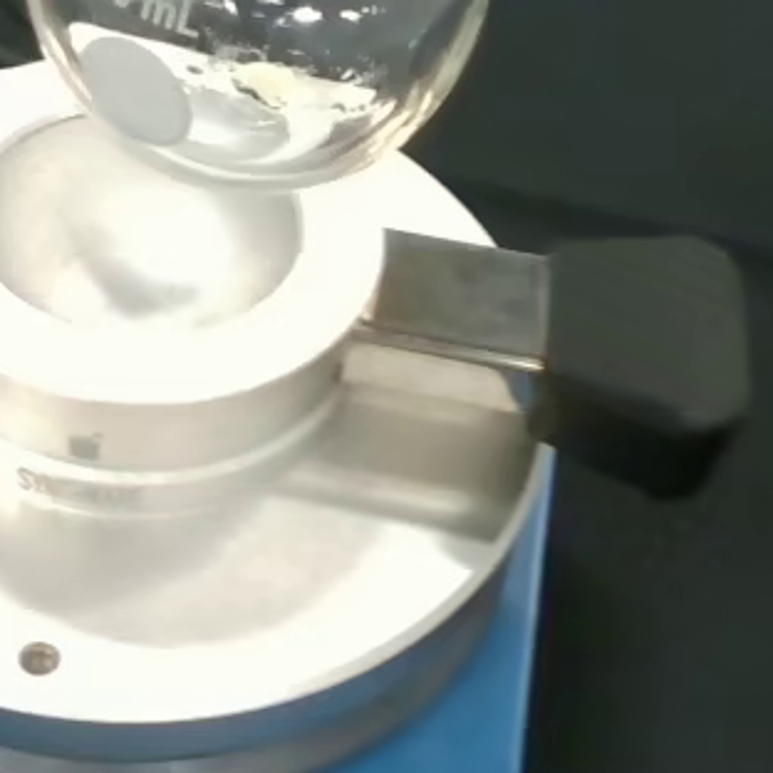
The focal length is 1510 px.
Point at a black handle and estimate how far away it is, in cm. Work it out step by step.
Pixel: (642, 395)
Edges: (547, 354), (749, 375)
Size in pixels = sqrt((749 - 547)^2 + (375 - 354)^2) = 203 px
Real size: about 3.0 cm
Distance = focal length * real size / size in pixels = 1510 * 3.0 / 203 = 22.3 cm
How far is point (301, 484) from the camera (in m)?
0.239
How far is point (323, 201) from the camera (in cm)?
24.2
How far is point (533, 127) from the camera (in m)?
0.442
